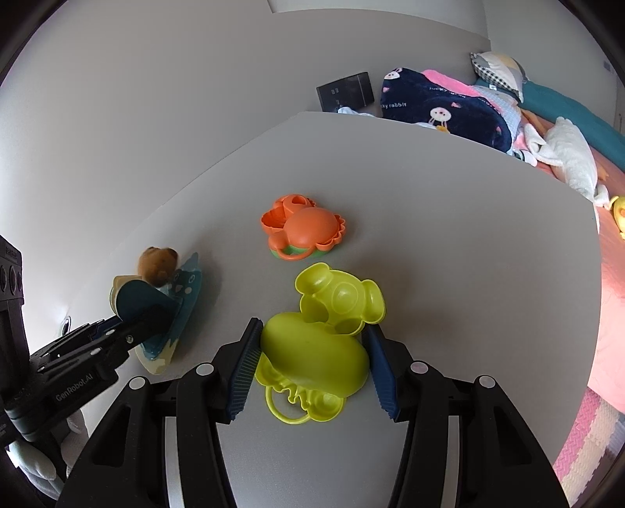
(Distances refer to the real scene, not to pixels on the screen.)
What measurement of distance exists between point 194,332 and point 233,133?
1.034 feet

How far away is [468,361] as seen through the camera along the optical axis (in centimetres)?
10.1

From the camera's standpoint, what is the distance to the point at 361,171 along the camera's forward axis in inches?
8.67

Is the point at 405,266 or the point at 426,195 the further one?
the point at 426,195

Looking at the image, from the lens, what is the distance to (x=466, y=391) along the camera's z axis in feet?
0.21

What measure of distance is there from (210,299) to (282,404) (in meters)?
0.10

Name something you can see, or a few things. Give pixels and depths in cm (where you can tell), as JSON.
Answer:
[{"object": "white plush", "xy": [570, 156]}, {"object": "navy blanket", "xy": [441, 110], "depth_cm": 34.5}, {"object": "dustpan", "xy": [184, 299], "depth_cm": 15.5}, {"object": "dark socket panel", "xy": [346, 94], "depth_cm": 42.3}, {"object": "orange crab-shaped toy", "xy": [305, 231], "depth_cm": 15.0}, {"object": "yellow-green plastic toy", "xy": [316, 352], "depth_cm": 9.5}]

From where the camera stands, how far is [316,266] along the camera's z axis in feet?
0.38

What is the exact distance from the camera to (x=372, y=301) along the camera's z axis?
4.22 inches

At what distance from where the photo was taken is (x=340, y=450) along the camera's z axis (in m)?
0.09

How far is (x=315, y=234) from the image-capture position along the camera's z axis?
14.8 cm

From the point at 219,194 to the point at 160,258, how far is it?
13.5cm

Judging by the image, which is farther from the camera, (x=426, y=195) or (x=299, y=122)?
(x=299, y=122)

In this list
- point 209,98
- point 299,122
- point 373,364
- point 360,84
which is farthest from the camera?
point 360,84

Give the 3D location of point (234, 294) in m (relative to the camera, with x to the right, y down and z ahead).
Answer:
(-0.057, 0.023, 0.169)

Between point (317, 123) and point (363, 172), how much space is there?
17.6 centimetres

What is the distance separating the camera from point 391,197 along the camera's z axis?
18.8cm

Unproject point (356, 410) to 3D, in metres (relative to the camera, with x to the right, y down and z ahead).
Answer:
(0.022, 0.075, 0.104)
